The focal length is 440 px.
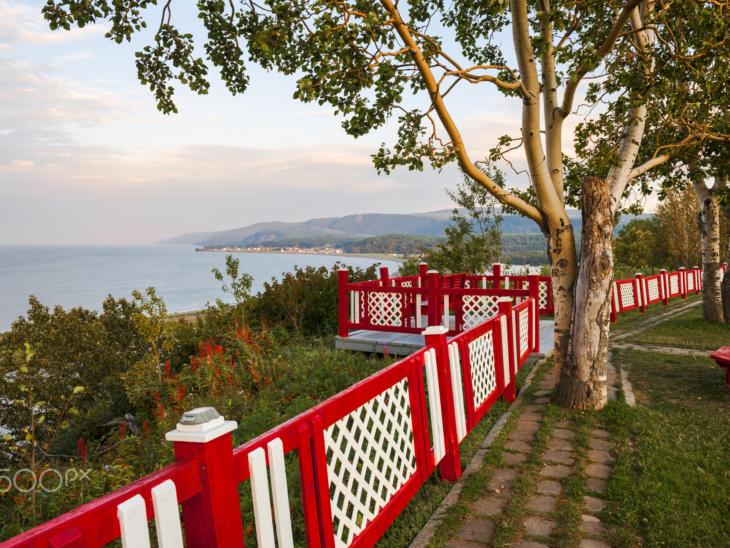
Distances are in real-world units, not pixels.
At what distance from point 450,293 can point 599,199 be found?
3944 mm

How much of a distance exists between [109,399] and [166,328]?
210cm

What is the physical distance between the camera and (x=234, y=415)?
18.5 ft

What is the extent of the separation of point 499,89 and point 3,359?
10324mm

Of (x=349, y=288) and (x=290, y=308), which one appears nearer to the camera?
(x=349, y=288)

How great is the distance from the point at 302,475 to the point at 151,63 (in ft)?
21.1

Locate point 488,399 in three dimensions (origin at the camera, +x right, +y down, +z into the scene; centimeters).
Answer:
(134, 136, 472)

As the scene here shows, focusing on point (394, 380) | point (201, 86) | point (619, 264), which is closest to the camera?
point (394, 380)

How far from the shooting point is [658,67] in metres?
5.39

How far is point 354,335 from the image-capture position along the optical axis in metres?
9.51

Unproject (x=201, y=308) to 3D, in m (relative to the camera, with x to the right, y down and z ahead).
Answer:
(-4.66, 0.98, 12.61)

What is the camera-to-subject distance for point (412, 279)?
10876mm

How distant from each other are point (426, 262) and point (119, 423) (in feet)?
39.5

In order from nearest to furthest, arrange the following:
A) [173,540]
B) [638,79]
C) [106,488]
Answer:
[173,540] < [106,488] < [638,79]

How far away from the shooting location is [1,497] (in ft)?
13.7

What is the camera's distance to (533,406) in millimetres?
5240

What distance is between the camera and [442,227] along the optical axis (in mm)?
15929

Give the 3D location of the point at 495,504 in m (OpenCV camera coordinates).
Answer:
(0.95, 1.67, 3.16)

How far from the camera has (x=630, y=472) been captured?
347cm

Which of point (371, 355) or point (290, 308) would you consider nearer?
point (371, 355)

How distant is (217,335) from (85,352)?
3.45 metres

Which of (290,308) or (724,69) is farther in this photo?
(290,308)

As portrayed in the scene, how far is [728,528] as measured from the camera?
2.73 m
